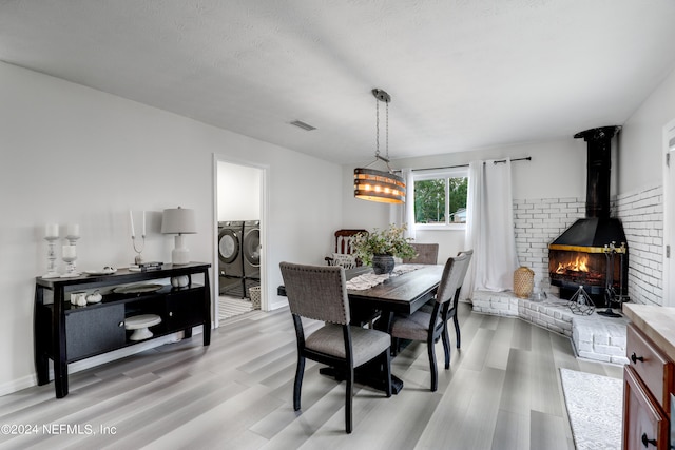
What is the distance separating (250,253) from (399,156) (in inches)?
115

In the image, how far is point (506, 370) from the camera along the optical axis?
2.59 metres

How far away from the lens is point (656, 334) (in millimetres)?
1019

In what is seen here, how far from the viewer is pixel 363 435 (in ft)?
5.90

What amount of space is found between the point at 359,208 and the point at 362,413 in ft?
13.6

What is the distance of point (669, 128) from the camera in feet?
7.92

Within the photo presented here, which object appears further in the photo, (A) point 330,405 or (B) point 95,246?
(B) point 95,246

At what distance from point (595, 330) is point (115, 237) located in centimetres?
442

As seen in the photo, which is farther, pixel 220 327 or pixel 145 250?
pixel 220 327

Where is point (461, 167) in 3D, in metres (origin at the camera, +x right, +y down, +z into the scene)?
(1.96, -0.92, 4.96)

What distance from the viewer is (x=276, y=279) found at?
4.60 metres

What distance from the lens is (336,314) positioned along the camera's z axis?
182cm

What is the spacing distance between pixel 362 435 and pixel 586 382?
1.84 meters

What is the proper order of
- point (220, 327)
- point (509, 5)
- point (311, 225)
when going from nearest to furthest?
1. point (509, 5)
2. point (220, 327)
3. point (311, 225)

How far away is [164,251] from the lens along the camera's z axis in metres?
3.22

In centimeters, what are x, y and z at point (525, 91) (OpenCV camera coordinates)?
(163, -116, 271)

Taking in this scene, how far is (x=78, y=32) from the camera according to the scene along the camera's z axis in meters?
1.88

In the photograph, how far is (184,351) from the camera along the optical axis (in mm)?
3016

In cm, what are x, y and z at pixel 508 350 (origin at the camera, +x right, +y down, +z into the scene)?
(165, 120, 301)

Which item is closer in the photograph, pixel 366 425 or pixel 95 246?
pixel 366 425

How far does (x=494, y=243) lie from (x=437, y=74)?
298 cm

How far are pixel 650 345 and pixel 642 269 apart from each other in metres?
2.66

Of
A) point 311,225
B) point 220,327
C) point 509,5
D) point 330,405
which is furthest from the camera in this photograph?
point 311,225
